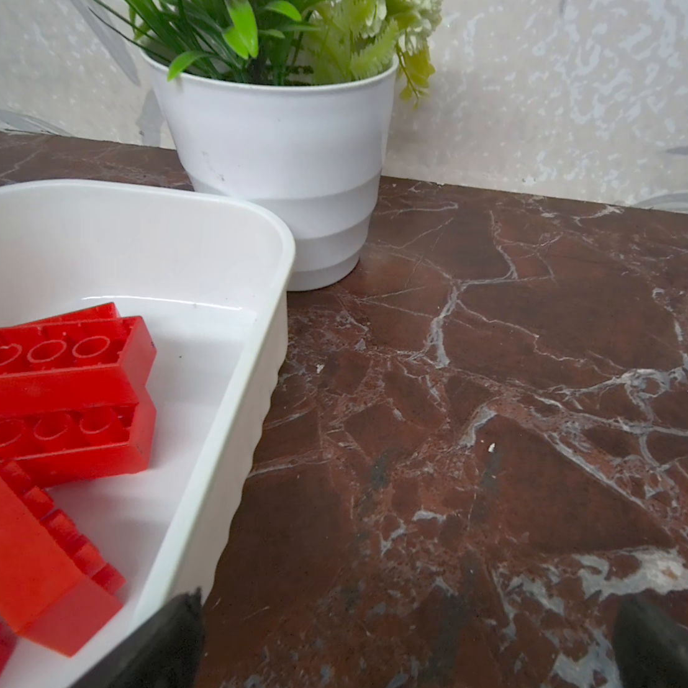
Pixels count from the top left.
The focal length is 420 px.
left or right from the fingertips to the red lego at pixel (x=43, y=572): Left.
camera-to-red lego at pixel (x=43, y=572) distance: 131 mm.
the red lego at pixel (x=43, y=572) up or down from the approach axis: Down.
